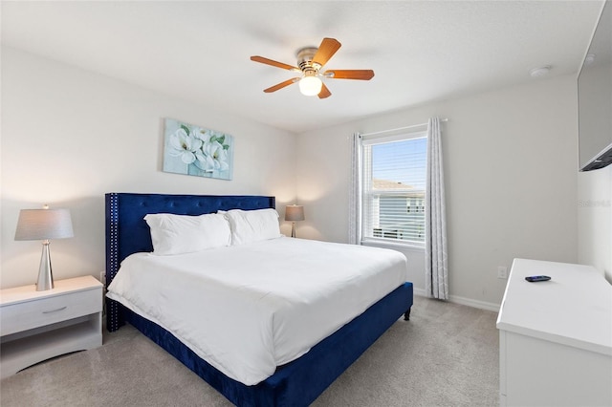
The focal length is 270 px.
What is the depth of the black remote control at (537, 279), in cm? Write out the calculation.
Edges: (524, 279), (551, 277)
Actual span across the view ≈ 15.0 cm
Span in pixels = sqrt((551 - 524)^2 + (279 - 277)^2) = 27 px
Distance = focal length * actual span / span in pixels = 270 * 15.0 / 27 = 150.0 cm
